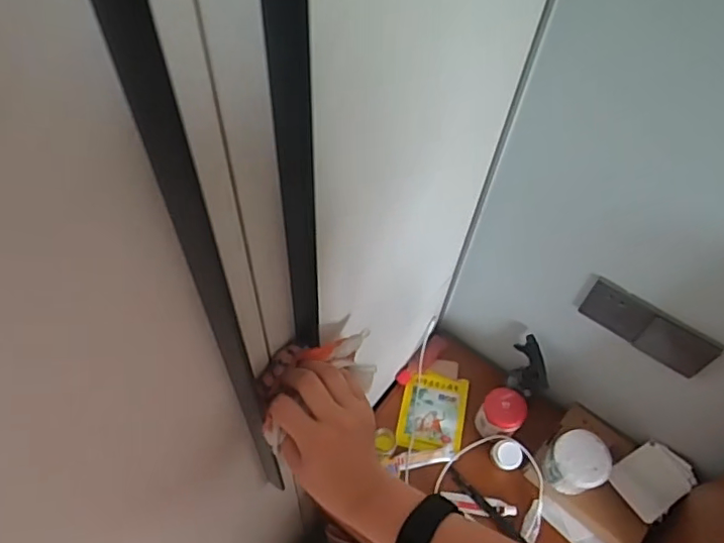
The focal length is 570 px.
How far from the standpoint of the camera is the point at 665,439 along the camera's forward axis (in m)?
0.890

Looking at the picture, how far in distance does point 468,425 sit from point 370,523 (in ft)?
1.898

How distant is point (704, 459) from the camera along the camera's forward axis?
0.850 meters

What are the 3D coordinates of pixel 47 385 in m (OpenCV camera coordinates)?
(-0.199, 0.072, 0.358)

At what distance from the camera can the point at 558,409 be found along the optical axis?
0.970 meters

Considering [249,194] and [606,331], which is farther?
[606,331]

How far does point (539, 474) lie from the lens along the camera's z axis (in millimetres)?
913

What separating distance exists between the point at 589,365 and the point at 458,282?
0.240 meters

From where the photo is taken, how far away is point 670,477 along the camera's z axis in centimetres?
89.4

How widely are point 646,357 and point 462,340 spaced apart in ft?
1.119

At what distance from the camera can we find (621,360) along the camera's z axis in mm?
830

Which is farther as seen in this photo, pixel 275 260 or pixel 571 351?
pixel 571 351

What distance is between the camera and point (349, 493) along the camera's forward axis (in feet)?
1.526

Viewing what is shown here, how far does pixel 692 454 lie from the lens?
0.864m

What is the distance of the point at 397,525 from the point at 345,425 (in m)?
0.089

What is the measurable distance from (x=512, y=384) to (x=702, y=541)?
0.361 meters

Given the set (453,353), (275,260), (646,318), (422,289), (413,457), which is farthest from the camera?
(453,353)

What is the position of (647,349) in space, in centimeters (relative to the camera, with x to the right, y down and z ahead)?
(39.1, 10.7, 77.7)

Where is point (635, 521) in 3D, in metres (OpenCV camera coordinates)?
(0.413, 0.378, 0.856)

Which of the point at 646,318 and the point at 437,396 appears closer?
the point at 646,318

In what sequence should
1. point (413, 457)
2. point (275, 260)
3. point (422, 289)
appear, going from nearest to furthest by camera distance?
1. point (275, 260)
2. point (422, 289)
3. point (413, 457)

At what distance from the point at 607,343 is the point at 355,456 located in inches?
20.07

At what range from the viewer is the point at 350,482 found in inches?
18.27
